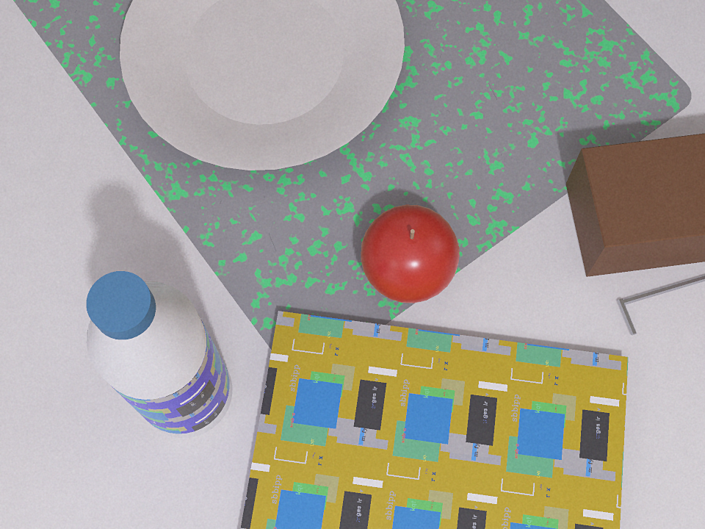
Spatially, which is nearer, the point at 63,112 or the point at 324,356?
the point at 324,356

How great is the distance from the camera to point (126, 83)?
2.296ft

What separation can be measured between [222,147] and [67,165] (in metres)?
0.11

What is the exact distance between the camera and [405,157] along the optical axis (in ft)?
2.30

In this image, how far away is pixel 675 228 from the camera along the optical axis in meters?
0.62

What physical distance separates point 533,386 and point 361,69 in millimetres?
253

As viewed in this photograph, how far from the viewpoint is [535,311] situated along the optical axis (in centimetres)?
66.2

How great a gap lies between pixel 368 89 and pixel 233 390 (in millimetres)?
228

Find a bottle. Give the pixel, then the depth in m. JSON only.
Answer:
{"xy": [157, 354], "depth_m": 0.497}

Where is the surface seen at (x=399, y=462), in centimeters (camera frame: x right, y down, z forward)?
(2.9, 12.1, 61.7)

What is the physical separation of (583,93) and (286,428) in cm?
31.6

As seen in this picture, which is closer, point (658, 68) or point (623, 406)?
point (623, 406)

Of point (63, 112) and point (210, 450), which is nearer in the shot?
point (210, 450)

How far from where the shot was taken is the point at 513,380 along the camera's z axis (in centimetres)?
63.3

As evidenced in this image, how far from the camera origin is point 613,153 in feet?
2.09

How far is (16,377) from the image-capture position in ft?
2.14

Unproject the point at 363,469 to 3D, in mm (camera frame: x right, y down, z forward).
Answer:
(7, 125, 615)

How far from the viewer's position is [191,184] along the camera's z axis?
0.69 m
